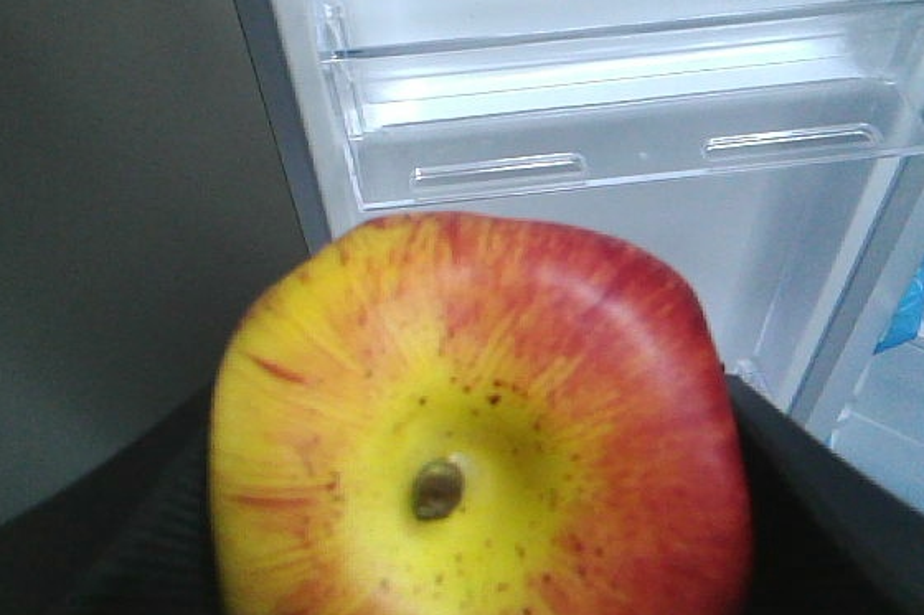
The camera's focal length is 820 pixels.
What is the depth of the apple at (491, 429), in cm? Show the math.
Actual size ≈ 5.9 cm
Edge pixels: (212, 429), (735, 429)
Size in the image = 735 - 212 = 523 px
Distance from the camera = focal length × actual size / size in the image = 820 × 5.9 / 523 = 9.3 cm
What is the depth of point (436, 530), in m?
0.08
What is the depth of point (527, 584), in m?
0.07
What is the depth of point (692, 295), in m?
0.10
